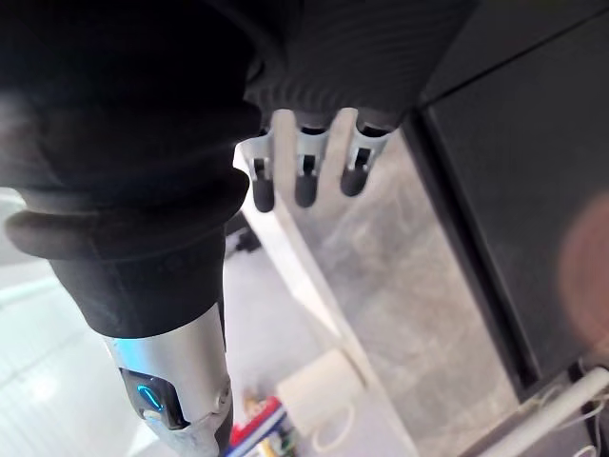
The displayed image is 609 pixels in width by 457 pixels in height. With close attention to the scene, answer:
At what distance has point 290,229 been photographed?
0.296 meters

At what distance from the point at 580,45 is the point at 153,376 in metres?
0.545

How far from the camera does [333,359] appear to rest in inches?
18.28

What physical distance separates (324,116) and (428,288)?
0.272 metres

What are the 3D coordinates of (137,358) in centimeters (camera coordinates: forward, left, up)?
(7.3, 4.0, -2.9)

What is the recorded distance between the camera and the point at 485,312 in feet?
1.121

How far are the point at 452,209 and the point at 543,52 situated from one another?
218 mm

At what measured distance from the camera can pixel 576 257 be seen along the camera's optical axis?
14.09 inches

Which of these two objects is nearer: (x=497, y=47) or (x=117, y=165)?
(x=117, y=165)

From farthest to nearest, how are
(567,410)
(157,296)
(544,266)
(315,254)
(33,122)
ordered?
(567,410)
(544,266)
(315,254)
(157,296)
(33,122)

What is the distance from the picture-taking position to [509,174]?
33.3 centimetres

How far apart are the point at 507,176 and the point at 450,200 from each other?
0.256ft

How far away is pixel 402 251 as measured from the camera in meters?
0.318

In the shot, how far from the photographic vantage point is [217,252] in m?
0.074

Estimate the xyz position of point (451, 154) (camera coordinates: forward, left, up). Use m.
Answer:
(0.318, -0.172, 0.096)

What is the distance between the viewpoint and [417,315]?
0.328m

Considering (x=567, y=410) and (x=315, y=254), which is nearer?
(x=315, y=254)

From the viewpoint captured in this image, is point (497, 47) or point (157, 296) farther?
point (497, 47)

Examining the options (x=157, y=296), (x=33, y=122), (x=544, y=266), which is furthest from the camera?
(x=544, y=266)

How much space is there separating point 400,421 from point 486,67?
41.5 centimetres

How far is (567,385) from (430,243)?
1.022 meters

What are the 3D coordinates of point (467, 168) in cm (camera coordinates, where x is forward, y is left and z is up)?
(32.3, -19.3, 8.2)

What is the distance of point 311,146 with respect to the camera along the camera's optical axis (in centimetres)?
14.6
